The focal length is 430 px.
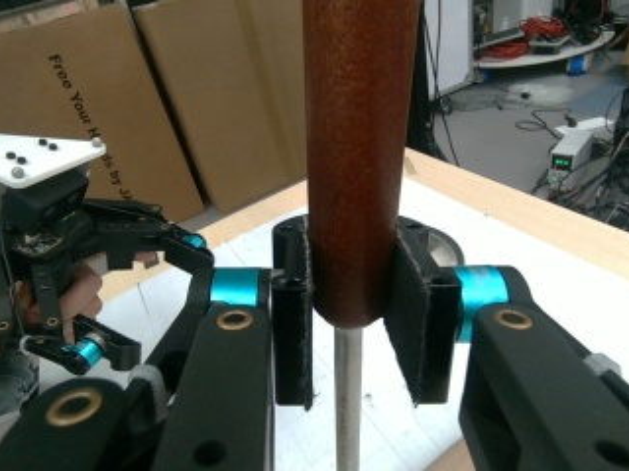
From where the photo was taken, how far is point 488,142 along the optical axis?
2032 mm

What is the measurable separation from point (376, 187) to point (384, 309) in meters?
0.030

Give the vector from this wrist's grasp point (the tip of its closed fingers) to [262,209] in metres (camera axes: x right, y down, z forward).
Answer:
(-0.084, -0.046, 0.528)

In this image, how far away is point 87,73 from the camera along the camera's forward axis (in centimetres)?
152.1

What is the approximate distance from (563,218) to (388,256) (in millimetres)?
477

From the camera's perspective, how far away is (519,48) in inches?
100.65

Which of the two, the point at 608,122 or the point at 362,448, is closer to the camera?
the point at 362,448

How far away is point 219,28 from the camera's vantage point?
5.232ft

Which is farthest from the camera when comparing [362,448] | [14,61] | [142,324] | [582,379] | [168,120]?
[168,120]

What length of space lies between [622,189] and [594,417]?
177.1 centimetres

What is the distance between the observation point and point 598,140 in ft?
5.259

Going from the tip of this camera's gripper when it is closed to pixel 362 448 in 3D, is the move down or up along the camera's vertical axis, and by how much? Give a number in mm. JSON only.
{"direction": "down", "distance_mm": 145}

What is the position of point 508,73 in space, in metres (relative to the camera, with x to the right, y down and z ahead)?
(1.214, -1.020, 2.704)

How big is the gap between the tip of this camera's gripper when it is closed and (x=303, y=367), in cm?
3.9

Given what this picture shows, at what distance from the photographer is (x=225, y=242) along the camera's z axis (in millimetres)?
565

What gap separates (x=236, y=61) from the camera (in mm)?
1679

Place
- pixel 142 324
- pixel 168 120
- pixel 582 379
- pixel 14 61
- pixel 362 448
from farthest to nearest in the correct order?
pixel 168 120 > pixel 14 61 > pixel 142 324 > pixel 362 448 > pixel 582 379

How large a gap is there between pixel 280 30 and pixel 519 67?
178.2 cm

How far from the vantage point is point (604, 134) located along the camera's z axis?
160.1 cm

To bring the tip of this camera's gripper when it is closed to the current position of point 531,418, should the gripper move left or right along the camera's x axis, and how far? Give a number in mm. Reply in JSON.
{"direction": "right", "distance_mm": 20}

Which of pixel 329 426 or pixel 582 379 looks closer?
pixel 582 379

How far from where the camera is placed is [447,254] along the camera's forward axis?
0.445m

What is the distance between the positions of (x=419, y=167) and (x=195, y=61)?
1.266 metres

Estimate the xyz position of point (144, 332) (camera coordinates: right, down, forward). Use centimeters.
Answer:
(-18.3, 10.5, 45.4)

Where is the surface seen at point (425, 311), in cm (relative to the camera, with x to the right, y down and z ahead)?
(1.9, 1.3, 7.6)

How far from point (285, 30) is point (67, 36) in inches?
31.50
